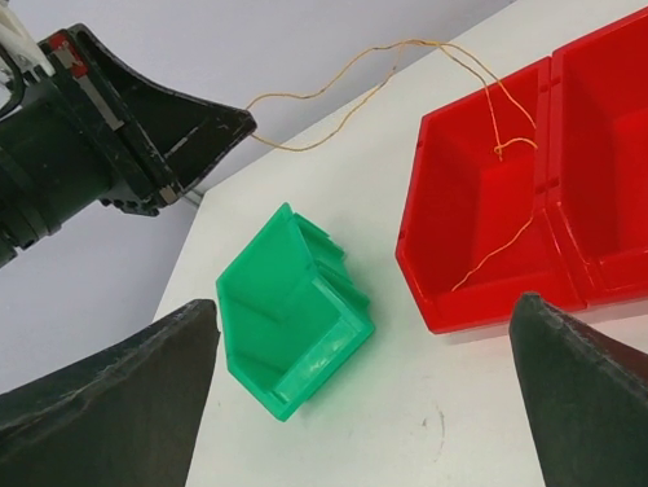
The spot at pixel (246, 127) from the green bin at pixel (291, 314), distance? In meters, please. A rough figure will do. 0.30 meters
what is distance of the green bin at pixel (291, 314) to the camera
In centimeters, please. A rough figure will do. 62 centimeters
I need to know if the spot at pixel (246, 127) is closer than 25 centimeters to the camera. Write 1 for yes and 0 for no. 0
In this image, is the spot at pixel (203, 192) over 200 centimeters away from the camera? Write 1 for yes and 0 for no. 0
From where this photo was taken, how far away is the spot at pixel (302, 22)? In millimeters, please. 727 millimeters
